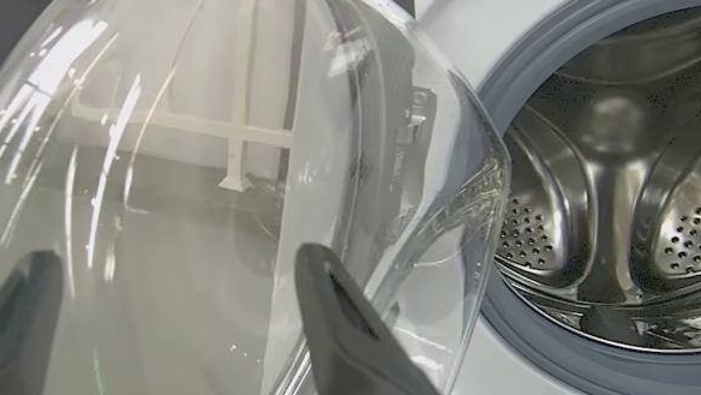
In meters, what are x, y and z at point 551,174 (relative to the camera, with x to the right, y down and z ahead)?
(0.216, -0.026, 0.738)

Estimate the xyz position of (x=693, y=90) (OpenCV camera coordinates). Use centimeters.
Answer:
(33.0, -10.7, 67.3)

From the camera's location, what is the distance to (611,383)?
0.51m

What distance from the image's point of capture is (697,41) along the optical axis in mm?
636

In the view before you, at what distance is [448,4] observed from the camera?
42.7cm

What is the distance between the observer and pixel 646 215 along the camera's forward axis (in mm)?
750

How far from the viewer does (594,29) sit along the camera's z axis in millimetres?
420

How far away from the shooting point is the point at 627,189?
74.3cm

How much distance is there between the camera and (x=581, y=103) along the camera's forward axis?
2.275ft

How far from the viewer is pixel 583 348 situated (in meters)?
0.51

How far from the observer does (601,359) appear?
20.01 inches
